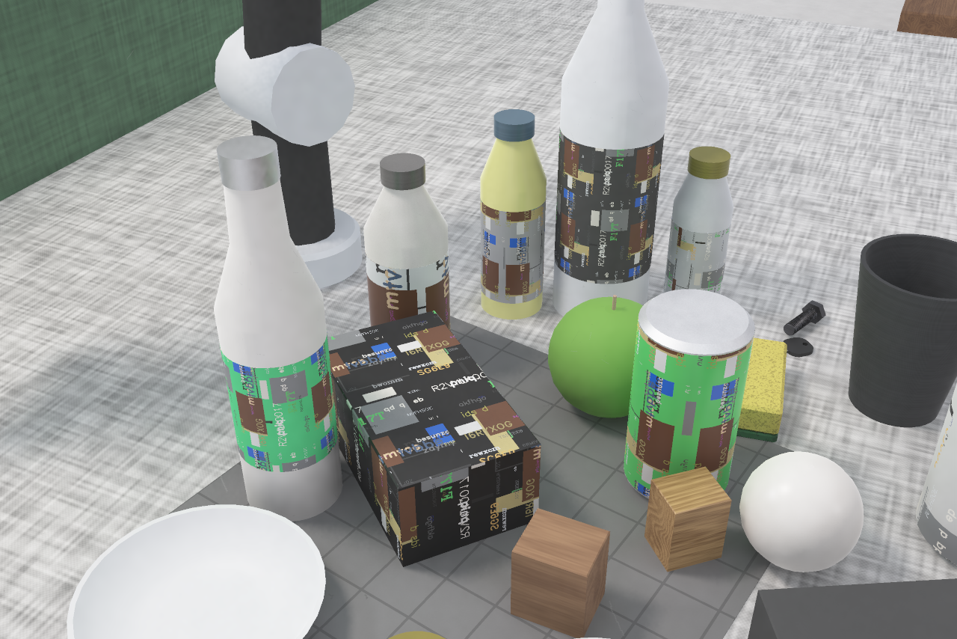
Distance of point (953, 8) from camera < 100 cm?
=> No
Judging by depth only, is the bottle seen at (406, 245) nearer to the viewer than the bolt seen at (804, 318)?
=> Yes
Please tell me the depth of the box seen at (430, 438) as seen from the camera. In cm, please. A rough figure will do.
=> 58
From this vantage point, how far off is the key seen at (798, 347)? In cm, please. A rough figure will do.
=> 76
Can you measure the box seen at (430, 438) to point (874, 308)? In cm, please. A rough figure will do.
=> 30
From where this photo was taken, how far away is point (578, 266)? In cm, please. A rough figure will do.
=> 76
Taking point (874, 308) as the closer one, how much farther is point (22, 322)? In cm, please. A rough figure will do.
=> 15
